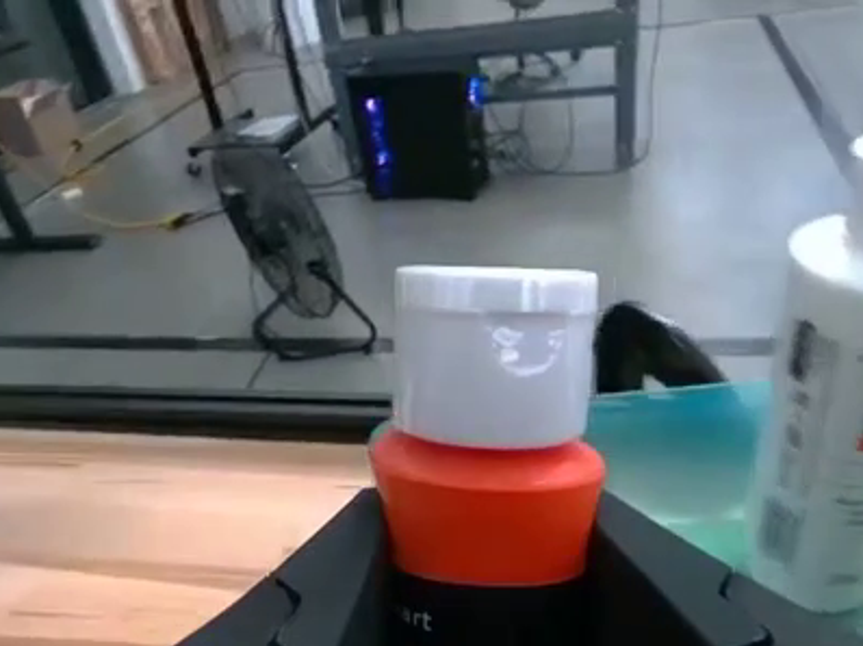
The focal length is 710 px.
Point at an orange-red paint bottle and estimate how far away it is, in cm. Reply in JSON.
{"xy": [488, 473], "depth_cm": 8.5}
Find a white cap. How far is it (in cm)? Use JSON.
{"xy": [495, 324], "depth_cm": 8.4}
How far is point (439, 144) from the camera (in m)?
2.707
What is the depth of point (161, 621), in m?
0.300
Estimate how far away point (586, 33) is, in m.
2.589
